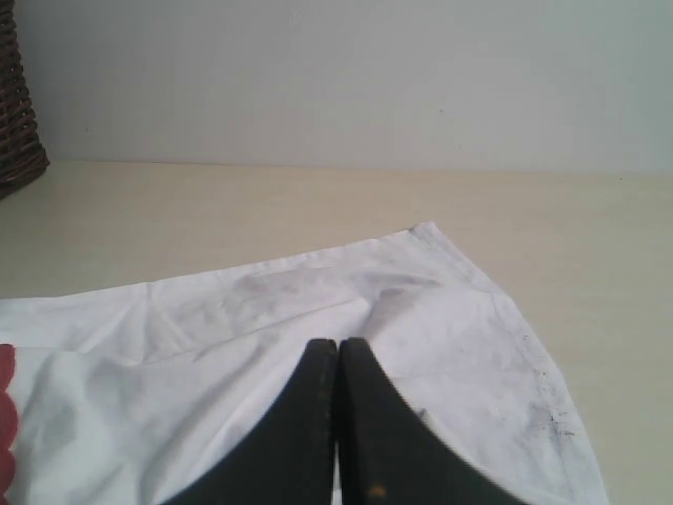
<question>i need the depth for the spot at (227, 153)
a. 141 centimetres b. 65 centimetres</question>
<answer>b</answer>
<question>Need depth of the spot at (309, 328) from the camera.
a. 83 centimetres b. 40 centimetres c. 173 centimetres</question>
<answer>b</answer>
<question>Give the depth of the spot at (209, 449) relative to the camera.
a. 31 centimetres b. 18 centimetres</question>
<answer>a</answer>
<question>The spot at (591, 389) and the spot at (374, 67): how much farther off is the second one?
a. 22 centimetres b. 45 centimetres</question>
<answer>a</answer>
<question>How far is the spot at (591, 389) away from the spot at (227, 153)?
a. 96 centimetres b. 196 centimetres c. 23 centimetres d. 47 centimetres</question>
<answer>d</answer>
